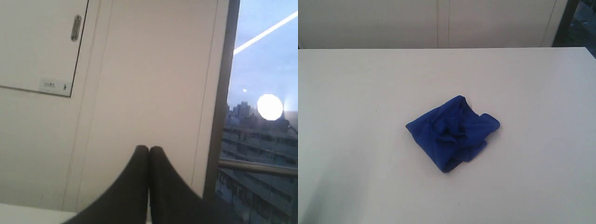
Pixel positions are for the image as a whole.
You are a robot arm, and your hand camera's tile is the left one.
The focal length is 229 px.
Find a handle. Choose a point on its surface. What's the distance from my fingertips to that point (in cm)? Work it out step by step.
Where the fingertips would meet: at (147, 163), depth ≈ 12.0 cm
Handle: at (75, 28), depth ≈ 116.4 cm
Ahead = object depth - fingertip depth = 116.4 - 12.0 = 104.4 cm
Right of the fingertips ≈ -36.7 cm
Down from the fingertips ≈ -40.6 cm
Total distance = sqrt(ahead^2 + right^2 + down^2) = sqrt(104.4^2 + (-36.7)^2 + (-40.6)^2) = 117.9 cm
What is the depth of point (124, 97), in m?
1.12
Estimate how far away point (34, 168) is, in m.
1.04
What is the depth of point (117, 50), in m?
1.15
